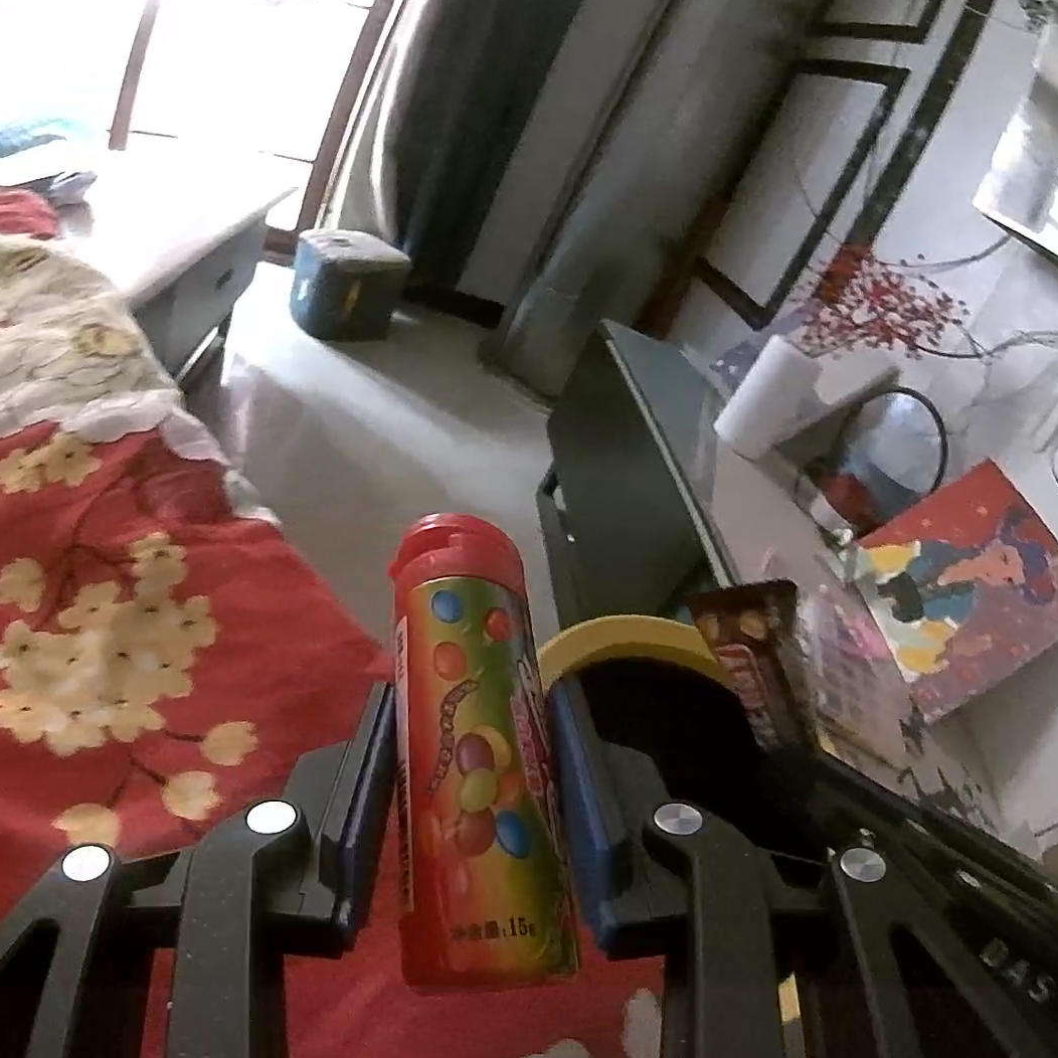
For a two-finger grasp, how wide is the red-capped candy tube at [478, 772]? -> about 0.026 m
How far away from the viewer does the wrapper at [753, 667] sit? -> about 0.152 m
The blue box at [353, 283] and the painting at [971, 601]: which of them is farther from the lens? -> the blue box
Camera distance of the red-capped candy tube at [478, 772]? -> about 0.098 m
